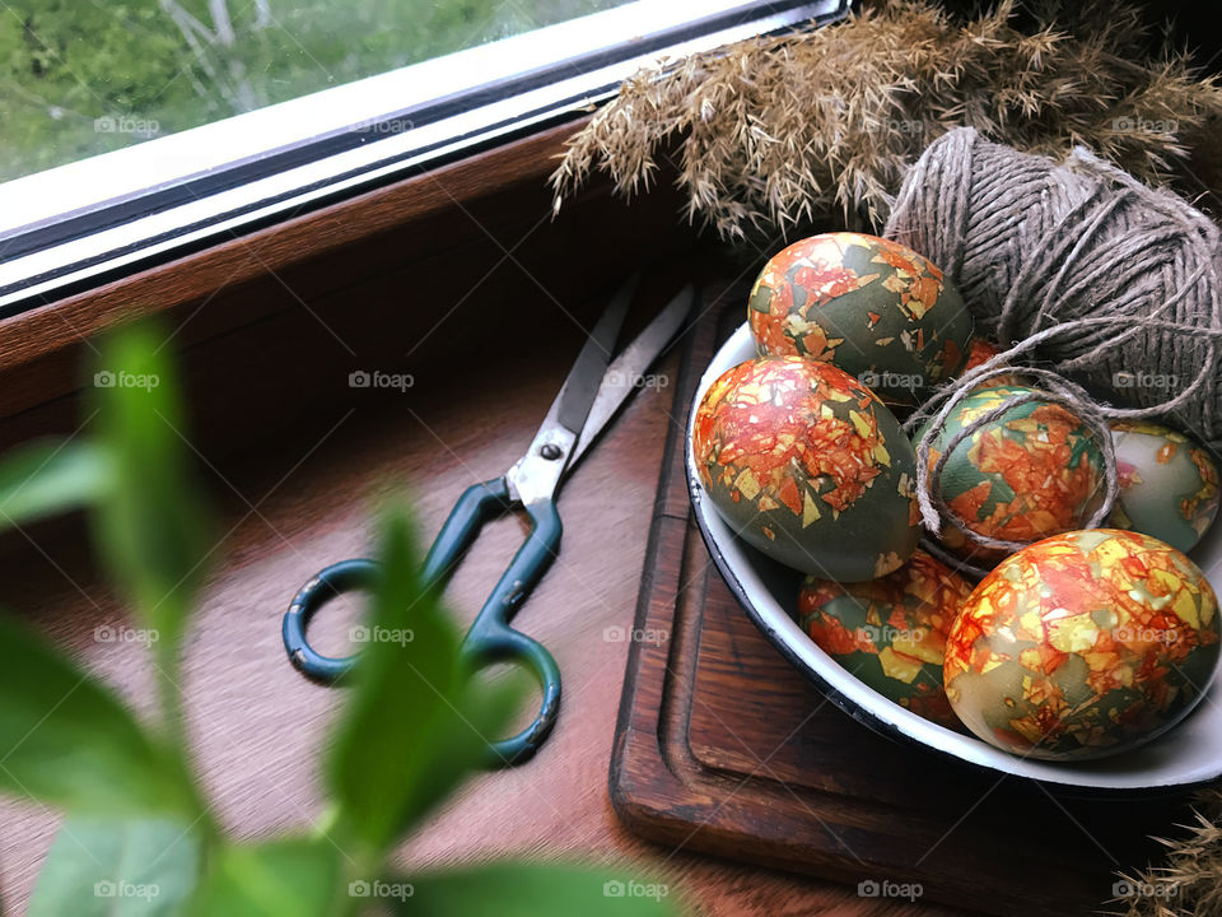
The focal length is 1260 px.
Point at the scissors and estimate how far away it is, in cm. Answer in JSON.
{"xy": [503, 497], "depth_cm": 39.9}
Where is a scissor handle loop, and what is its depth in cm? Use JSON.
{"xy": [518, 643], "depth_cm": 36.3}
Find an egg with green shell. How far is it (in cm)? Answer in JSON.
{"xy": [862, 313], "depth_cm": 35.3}
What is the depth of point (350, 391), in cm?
42.6
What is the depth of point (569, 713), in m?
0.368
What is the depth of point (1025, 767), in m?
0.303
